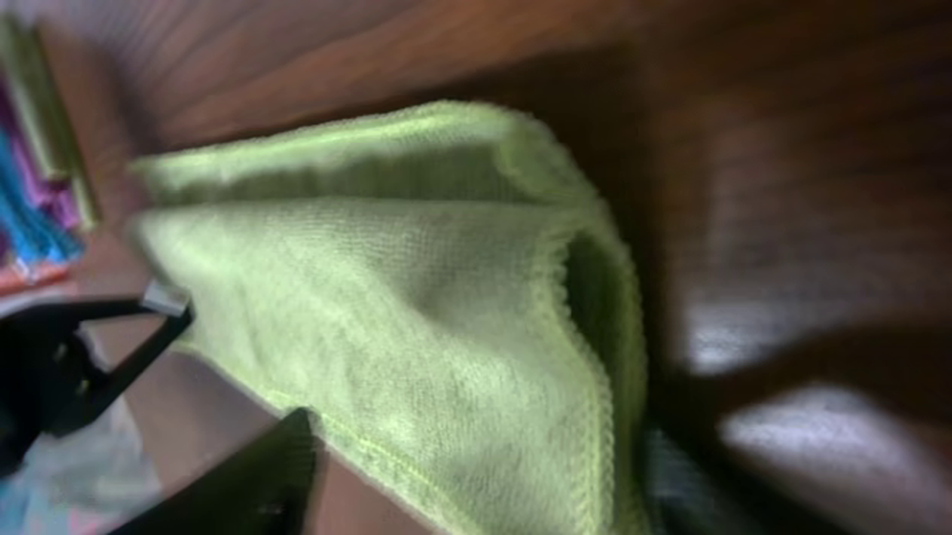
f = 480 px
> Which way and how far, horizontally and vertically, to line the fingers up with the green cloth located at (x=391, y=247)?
Left by 17 mm; up by 32 mm
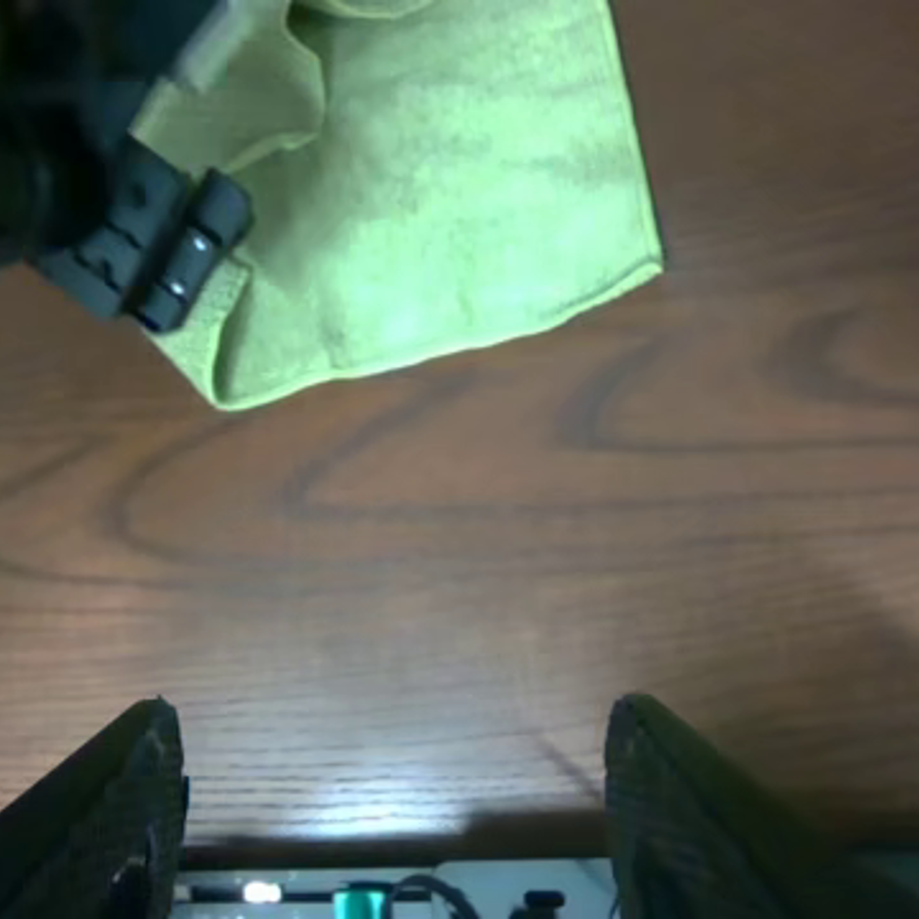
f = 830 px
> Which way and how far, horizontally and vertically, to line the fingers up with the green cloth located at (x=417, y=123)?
Right by 14 mm; up by 51 mm
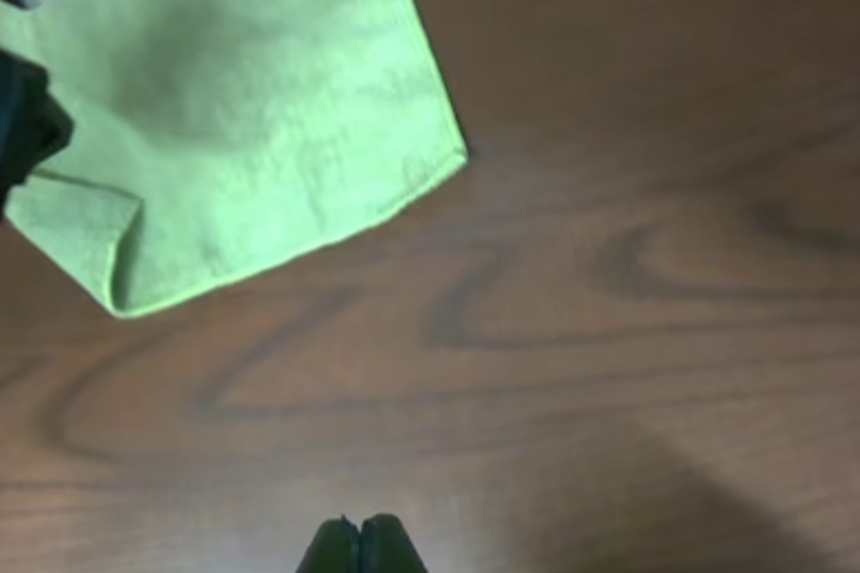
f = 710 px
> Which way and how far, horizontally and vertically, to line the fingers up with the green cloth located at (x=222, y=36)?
Left by 82 mm; up by 43 mm
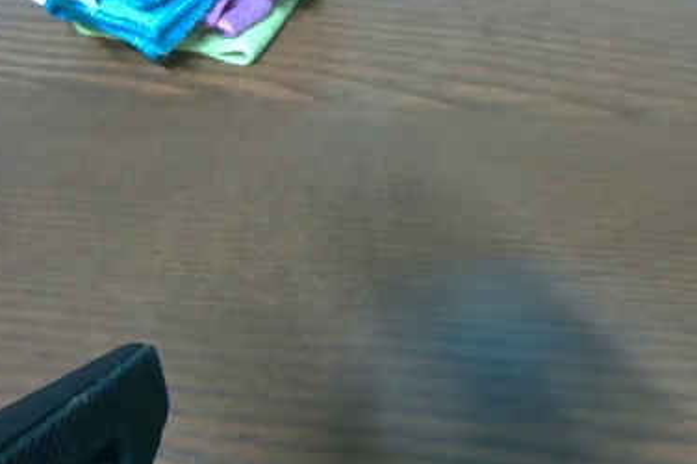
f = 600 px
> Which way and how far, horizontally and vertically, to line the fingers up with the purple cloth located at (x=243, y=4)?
Left by 101 mm; up by 9 mm
